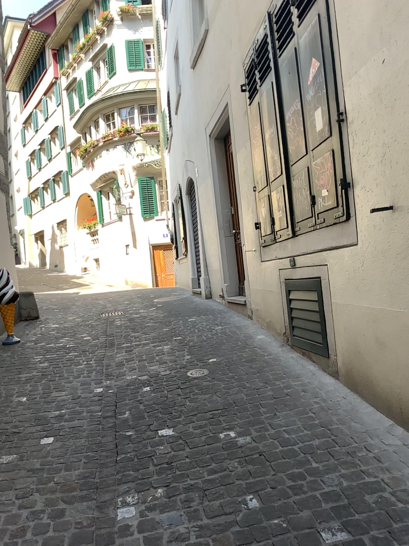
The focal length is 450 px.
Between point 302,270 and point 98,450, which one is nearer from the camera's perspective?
point 98,450

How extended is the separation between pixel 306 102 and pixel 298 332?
1975 mm

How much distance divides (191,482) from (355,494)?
0.79 metres

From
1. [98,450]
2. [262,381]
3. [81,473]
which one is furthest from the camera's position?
[262,381]

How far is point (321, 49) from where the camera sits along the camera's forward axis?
3074 mm

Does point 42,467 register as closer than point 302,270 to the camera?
Yes

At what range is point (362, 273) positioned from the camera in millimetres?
2832

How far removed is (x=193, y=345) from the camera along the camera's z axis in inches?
192

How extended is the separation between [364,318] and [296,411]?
0.75m

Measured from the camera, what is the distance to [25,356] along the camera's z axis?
4.91 meters

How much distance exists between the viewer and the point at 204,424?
2.94 metres

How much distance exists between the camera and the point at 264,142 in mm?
4430

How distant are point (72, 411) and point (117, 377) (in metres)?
0.73

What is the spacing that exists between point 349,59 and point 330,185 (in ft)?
2.63

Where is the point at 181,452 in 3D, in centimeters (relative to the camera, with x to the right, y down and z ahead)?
(-14, 104, 262)

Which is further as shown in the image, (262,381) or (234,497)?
(262,381)

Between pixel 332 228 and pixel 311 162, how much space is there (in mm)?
580

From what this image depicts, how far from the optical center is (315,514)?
197 cm

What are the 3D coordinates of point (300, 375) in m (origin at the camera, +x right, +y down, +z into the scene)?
(0.75, 0.82, 3.61)

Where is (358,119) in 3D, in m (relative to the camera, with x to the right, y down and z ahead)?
(0.89, -0.89, 2.66)

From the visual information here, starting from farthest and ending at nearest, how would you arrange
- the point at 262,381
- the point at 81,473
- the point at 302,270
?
the point at 302,270 > the point at 262,381 > the point at 81,473

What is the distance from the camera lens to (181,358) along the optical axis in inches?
176

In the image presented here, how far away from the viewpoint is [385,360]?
270 cm
